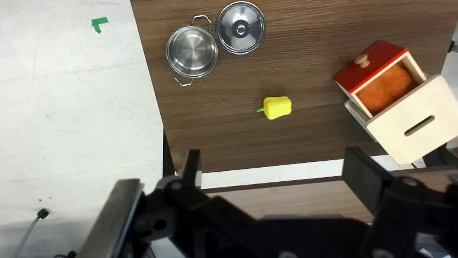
Prompt: Locate the yellow toy pepper first; is the open drawer near (376, 61) on its left or right side in the image?
Response: Right

Prompt: Down or up in the picture: which way must the yellow toy pepper go to end up at the open drawer near (376, 61)?
Response: Up

Prompt: Considering the gripper fingers open to 2 cm, is the yellow toy pepper narrow enough to fit between them? (Y/N)
Response: N

